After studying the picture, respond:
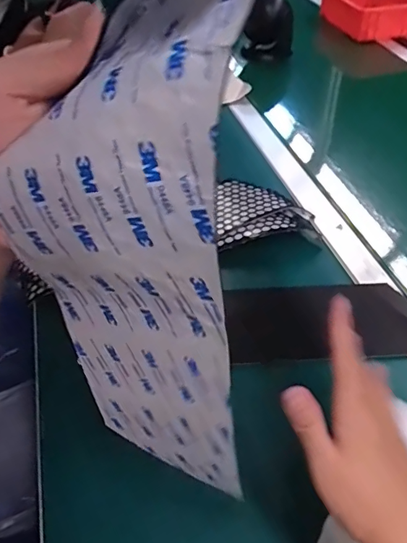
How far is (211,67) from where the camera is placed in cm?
13.2

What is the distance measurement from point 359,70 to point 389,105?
13.6 centimetres

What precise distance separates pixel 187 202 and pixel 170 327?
7.6 centimetres

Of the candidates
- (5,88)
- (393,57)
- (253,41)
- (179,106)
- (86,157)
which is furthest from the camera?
(393,57)

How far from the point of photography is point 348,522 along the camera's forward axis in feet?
0.779

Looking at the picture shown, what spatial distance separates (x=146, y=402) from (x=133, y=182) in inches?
6.14

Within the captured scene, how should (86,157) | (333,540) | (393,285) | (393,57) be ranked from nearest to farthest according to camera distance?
(86,157) < (333,540) < (393,285) < (393,57)

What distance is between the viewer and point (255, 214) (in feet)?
1.900

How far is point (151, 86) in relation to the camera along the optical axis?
0.146 m

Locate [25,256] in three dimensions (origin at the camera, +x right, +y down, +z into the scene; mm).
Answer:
(-79, -6, 218)

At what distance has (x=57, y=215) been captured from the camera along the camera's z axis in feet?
0.602

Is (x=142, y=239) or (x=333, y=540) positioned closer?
(x=142, y=239)

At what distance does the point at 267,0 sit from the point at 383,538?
100.7 cm

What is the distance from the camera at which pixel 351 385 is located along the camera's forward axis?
0.276 m

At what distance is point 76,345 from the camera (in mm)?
270

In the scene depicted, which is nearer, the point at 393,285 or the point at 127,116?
the point at 127,116

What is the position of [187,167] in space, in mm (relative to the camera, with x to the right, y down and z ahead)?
(-5, -32, 146)

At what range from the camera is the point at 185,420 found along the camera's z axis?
0.260 m

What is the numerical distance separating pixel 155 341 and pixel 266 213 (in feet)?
1.250

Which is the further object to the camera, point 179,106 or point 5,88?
point 5,88

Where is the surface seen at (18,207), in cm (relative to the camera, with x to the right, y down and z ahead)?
(-7.1, -2.4, 19.0)

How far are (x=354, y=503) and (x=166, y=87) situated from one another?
222mm

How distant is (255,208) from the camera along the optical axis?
1.921 ft
